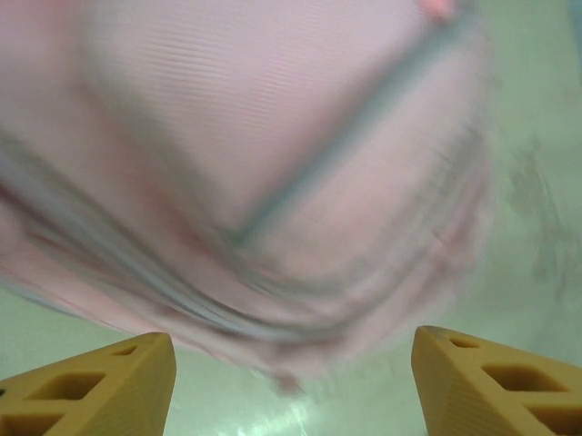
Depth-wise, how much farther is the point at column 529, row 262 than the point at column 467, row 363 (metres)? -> 0.312 m
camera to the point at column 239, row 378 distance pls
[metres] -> 0.211 m
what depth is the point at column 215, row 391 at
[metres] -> 0.203 m
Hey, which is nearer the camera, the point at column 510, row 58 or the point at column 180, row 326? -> the point at column 180, row 326
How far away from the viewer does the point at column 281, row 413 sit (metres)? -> 0.221 m
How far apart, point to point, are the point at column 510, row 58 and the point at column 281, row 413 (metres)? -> 0.450 m
